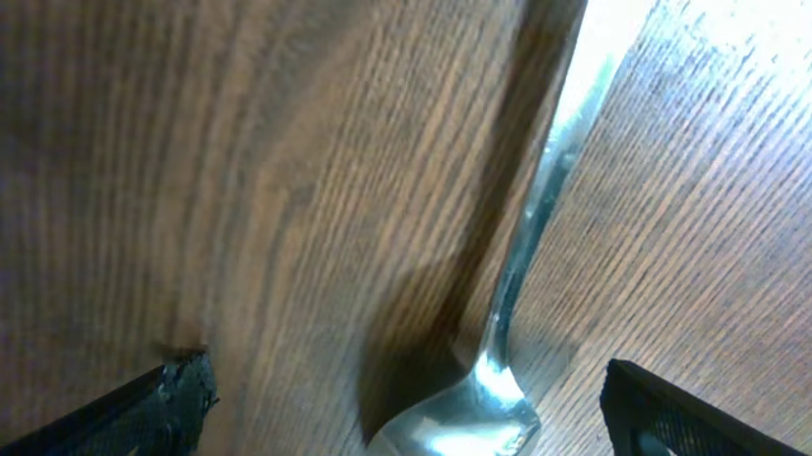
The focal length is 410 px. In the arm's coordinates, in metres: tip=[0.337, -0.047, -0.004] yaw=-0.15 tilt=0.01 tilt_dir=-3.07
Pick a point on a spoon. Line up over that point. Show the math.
Spoon: pixel (475, 419)
Going straight down, the gripper lands at: (401, 358)
Offset right in the image ≈ 0.019 m
Offset up in the image ≈ -0.020 m
Image right, in the arm's axes = (cos(yaw), sin(yaw)) = (cos(-0.15), sin(-0.15)) = (0.989, -0.149)
Image up, in the arm's axes = (-sin(yaw), cos(yaw)) = (0.149, 0.989)
Move = offset right × image right + offset up × image up = 0.019 × (0.989, -0.149) + (-0.020) × (0.149, 0.989) = (0.016, -0.023) m
New position = tip + move = (0.337, -0.047) + (0.016, -0.023) = (0.353, -0.070) m
Length of the move = √(0.016² + (-0.023)²) = 0.028 m
Lined up to begin with (within 0.02 m)? 0.028 ≥ 0.02, so no
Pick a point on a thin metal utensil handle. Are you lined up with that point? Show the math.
Thin metal utensil handle: pixel (602, 33)
Going straight down, the gripper lands at: (401, 358)
Offset right in the image ≈ 0.036 m
Offset up in the image ≈ 0.072 m
Image right, in the arm's axes = (cos(yaw), sin(yaw)) = (cos(-0.15), sin(-0.15)) = (0.989, -0.149)
Image up, in the arm's axes = (-sin(yaw), cos(yaw)) = (0.149, 0.989)
Move = offset right × image right + offset up × image up = 0.036 × (0.989, -0.149) + 0.072 × (0.149, 0.989) = (0.046, 0.066) m
New position = tip + move = (0.337, -0.047) + (0.046, 0.066) = (0.383, 0.019) m
Length of the move = √(0.046² + 0.066²) = 0.080 m
Lined up (within 0.02 m)? 0.080 ≥ 0.02, so no
